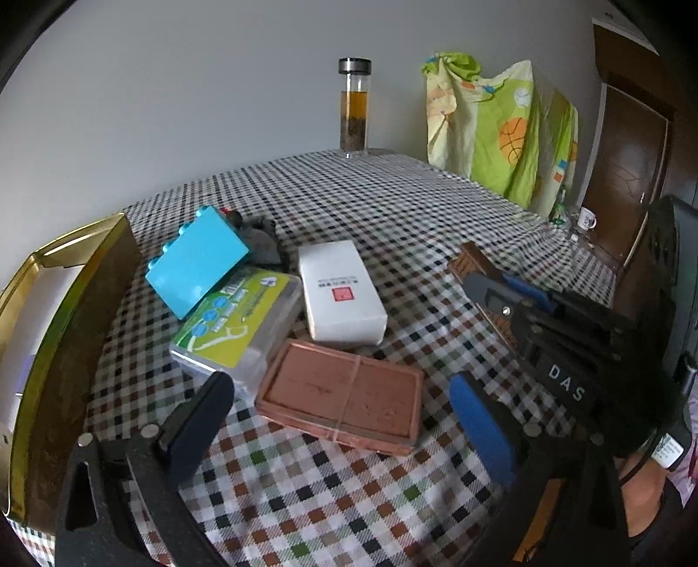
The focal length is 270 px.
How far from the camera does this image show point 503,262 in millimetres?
225

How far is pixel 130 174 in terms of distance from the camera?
1.058 feet

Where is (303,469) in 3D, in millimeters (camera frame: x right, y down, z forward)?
(-17, 77, 101)

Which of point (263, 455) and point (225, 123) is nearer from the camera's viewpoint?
point (263, 455)

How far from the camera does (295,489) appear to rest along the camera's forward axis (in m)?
0.09

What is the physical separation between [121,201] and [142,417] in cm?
44.0

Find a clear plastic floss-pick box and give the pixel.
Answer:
(240,322)

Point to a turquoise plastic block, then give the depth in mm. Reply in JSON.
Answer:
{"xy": [196, 262], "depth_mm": 140}

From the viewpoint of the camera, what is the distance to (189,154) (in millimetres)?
373

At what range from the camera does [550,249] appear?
0.26 metres

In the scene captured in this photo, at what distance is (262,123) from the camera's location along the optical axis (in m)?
0.41

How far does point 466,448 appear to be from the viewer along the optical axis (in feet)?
0.35

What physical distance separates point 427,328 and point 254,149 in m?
0.47

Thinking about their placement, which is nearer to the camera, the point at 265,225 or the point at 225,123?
the point at 265,225

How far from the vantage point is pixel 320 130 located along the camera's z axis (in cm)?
48.1

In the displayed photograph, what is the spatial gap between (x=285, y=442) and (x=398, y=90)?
2.319ft

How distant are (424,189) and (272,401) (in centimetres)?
36.2

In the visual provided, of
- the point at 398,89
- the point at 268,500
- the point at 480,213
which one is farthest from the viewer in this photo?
the point at 398,89

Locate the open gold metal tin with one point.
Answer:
(66, 283)

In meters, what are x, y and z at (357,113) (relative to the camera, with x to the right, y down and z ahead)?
(0.032, -0.359, 0.429)

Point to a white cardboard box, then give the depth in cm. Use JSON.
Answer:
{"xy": [340, 292], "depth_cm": 15.0}

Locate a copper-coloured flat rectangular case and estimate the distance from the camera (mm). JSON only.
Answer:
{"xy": [344, 394], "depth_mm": 113}
